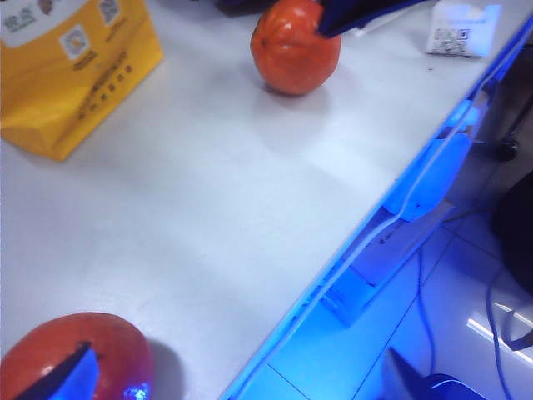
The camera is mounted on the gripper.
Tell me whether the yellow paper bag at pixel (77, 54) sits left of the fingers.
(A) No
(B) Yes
B
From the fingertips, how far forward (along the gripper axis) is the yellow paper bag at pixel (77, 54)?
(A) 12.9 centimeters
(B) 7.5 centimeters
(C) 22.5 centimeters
C
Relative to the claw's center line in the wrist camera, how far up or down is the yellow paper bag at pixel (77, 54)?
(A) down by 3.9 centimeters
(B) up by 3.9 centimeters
B
